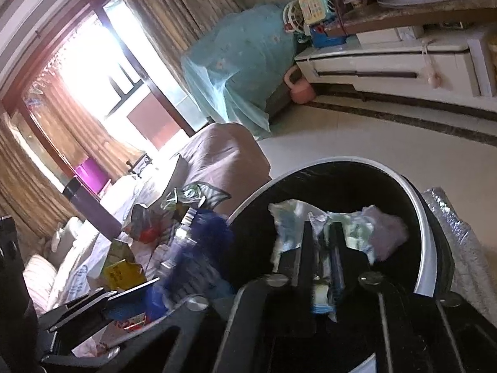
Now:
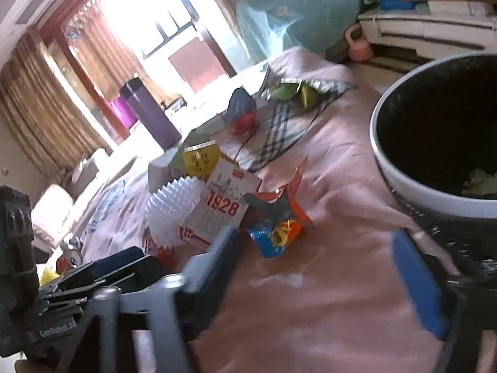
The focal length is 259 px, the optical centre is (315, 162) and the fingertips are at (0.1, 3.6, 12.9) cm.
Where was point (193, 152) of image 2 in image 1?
[110, 269]
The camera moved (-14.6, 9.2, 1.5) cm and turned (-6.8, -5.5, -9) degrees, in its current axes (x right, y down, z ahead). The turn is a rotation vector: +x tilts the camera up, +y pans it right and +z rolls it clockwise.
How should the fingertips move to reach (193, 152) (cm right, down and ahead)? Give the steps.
Match in image 1: (110, 269)
Lens distortion: too large to triangulate
Estimated depth ≈ 30.1 cm
Right of the camera ≈ -15.4 cm
Down from the camera ≈ -1.2 cm
Offset = (right, down, depth) − fingertips = (-15.4, -1.2, 30.1) − (0.1, 3.6, 12.9) = (-15.5, -4.8, 17.2) cm
Would the fingertips close on that exact spot? no
